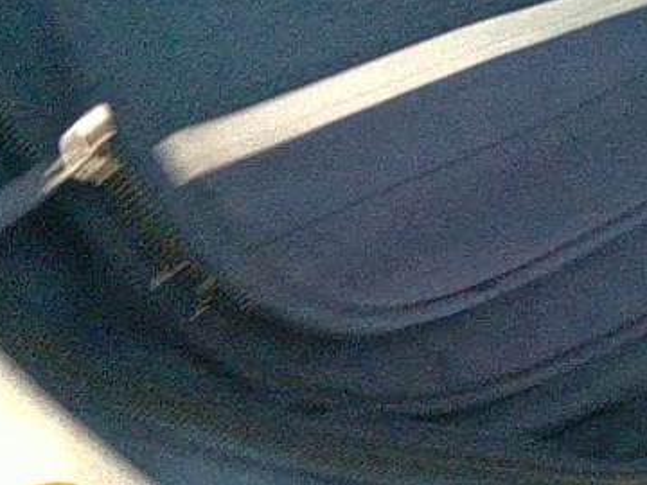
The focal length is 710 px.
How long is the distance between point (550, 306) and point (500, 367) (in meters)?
0.020

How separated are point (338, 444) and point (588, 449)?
0.217 ft

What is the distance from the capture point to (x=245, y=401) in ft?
0.515

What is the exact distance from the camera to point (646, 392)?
19.0cm

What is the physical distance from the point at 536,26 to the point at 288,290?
3.48 inches

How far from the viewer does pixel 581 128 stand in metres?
0.168

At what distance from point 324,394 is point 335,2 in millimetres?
90

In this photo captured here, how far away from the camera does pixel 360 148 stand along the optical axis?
6.09 inches

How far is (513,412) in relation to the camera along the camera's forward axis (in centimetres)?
18.0

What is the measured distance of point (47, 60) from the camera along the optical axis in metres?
0.152

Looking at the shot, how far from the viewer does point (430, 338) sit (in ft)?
0.562

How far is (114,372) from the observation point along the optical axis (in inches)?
6.17

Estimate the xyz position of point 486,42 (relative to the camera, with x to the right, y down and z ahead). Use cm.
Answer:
(3.9, -4.8, 16.6)

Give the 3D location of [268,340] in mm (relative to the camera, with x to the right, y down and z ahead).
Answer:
(-12, 22, 163)

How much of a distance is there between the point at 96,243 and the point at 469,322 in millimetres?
88

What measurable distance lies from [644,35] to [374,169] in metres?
0.084

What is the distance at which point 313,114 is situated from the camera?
0.503ft

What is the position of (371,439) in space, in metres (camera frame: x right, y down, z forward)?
(0.011, 0.043, 0.155)
